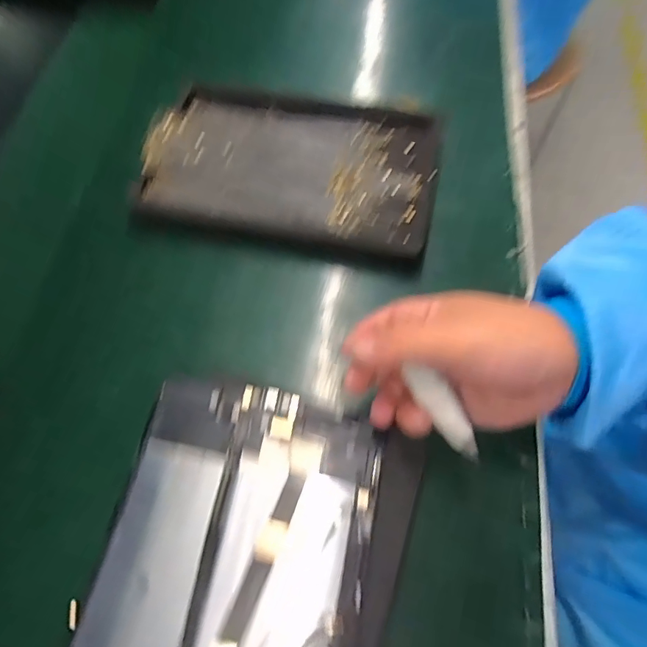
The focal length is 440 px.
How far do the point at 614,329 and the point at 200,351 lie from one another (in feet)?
1.321

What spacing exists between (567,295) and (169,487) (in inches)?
9.69

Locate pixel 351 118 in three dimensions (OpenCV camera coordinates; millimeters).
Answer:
(25, -188, 407)

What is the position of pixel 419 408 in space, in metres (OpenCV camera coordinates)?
(0.050, 0.045, 0.234)

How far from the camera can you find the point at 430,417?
23.2 cm

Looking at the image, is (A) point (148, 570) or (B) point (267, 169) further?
(B) point (267, 169)

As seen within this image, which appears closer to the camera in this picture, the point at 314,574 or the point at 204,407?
the point at 314,574

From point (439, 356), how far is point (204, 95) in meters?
0.352

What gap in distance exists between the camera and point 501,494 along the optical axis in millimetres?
282

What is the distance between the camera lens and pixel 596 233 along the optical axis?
0.786 feet

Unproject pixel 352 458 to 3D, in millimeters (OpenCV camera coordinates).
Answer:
(18, 82, 271)

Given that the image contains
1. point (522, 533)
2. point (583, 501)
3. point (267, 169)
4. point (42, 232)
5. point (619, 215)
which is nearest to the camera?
point (619, 215)

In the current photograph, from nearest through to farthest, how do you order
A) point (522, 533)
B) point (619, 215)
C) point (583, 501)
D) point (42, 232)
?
point (619, 215) < point (522, 533) < point (583, 501) < point (42, 232)

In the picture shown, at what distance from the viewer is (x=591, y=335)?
0.205 m

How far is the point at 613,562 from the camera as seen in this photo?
252 mm

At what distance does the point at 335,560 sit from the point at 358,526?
0.073 feet

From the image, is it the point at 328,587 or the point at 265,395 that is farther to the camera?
the point at 265,395

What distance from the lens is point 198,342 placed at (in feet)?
1.626

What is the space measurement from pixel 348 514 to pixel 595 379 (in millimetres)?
150

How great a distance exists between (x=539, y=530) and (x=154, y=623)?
228 millimetres

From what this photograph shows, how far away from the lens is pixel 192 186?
14.83 inches

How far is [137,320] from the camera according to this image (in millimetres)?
480

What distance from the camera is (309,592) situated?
24.4 cm
